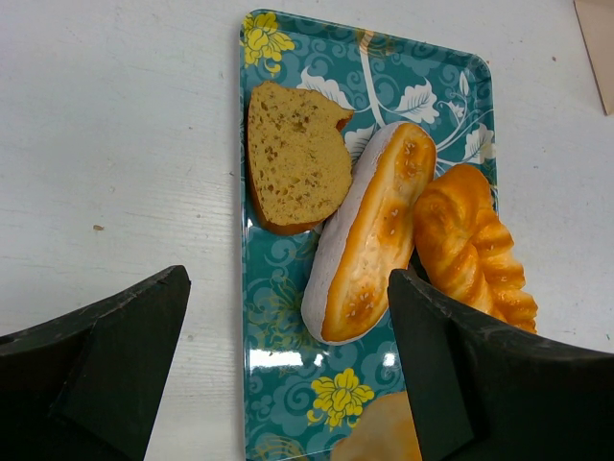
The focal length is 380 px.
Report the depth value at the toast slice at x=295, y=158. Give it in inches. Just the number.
11.6

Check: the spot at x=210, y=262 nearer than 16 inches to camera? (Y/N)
Y

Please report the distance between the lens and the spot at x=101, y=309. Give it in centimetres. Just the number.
9.7

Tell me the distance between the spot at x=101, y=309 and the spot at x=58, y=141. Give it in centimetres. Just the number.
22.1

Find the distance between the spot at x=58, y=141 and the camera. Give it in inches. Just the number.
10.4

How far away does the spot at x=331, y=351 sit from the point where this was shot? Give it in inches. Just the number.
12.8

